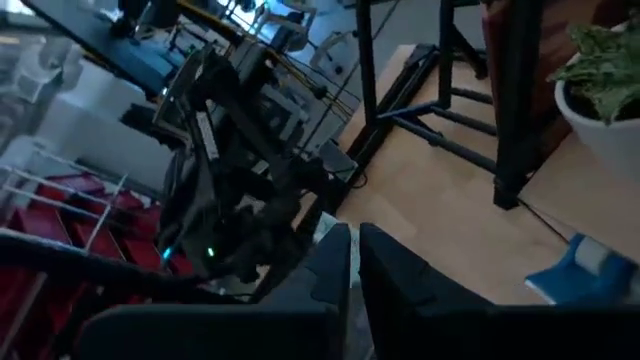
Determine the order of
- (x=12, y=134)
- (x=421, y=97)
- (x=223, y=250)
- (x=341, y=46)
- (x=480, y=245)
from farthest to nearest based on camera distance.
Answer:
(x=12, y=134)
(x=341, y=46)
(x=421, y=97)
(x=223, y=250)
(x=480, y=245)

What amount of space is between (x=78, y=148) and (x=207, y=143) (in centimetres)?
400.7

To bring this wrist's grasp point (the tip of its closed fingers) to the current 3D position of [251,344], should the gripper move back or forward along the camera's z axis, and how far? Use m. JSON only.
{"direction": "back", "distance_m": 0.075}

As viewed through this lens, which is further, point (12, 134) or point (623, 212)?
point (12, 134)

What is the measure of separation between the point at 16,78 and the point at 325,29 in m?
3.318

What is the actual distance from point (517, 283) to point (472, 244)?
0.255 ft

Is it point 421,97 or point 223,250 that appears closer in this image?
point 223,250

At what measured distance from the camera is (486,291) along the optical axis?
40.3 cm

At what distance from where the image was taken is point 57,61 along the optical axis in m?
3.567

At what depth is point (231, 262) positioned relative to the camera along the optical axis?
51.0 centimetres

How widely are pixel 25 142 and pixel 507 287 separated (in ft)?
15.337

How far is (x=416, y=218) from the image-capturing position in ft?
1.784

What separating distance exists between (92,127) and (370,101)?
4219 millimetres

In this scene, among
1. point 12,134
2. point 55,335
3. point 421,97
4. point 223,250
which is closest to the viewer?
point 223,250

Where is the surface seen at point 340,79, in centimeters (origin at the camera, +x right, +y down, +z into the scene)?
(15.5, -83.9, 265.6)

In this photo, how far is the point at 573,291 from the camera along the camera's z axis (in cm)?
29.7

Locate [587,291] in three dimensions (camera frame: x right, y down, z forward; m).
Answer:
(0.243, 0.100, 0.293)

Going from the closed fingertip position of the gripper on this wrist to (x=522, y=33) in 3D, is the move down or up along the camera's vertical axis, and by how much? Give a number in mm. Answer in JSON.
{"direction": "up", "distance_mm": 124}

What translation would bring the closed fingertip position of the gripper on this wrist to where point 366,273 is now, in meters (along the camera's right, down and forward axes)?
(0.002, 0.007, -0.021)

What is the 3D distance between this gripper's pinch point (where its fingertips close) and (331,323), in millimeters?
77

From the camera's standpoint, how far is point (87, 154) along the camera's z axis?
3.660 meters

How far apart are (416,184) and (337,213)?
216 millimetres

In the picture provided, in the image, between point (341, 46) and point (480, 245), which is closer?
point (480, 245)

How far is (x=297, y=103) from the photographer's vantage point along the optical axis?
180.7 cm

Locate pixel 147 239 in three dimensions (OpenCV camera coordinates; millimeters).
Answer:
(-1280, 425, 2367)

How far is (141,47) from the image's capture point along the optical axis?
97.6 centimetres

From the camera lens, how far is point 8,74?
11.121 ft
